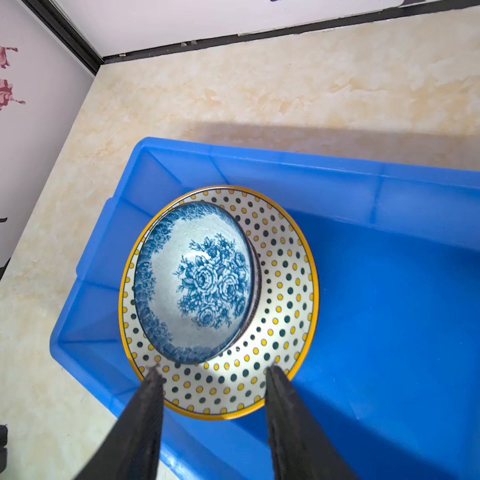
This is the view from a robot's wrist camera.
With respect to the picture, does the blue floral bowl @ [195, 287] head down or up to reach the blue bin @ [451, 381]?
down
What lateral direction in this image must the blue bin @ [451, 381] travel to become aligned with the gripper?
left
Is the blue floral bowl @ [195, 287] positioned right of where the gripper is? Answer yes or no.
no
Direction check: does moving the blue bin @ [451, 381] to the flowered bowl @ [219, 302] mean going left or right in the image?
left
in the picture, is the blue bin @ [451, 381] down or up relative to the flowered bowl @ [219, 302]?
down
